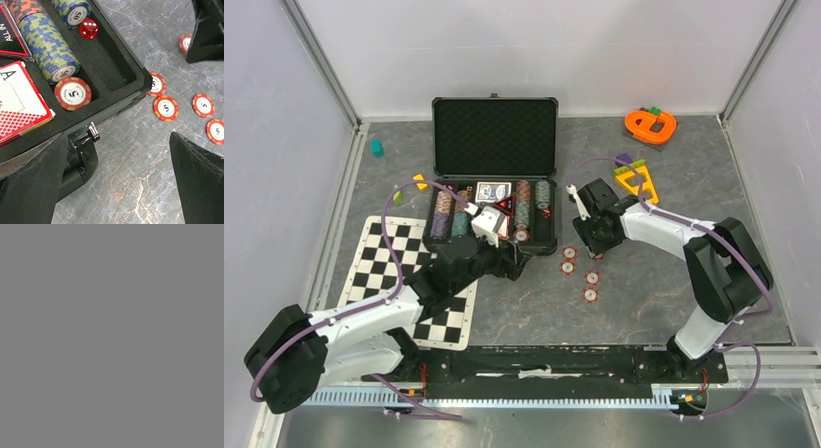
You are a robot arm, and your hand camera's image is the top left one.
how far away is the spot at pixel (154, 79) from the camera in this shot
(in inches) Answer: about 11.9 in
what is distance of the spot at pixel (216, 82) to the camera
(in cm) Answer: about 33.3 cm
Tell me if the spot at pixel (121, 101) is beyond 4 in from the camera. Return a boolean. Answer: true
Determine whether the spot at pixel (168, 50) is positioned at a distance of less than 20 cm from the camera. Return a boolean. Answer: false
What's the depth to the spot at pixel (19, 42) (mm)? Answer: about 204 mm
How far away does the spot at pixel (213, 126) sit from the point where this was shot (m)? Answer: about 0.300 m
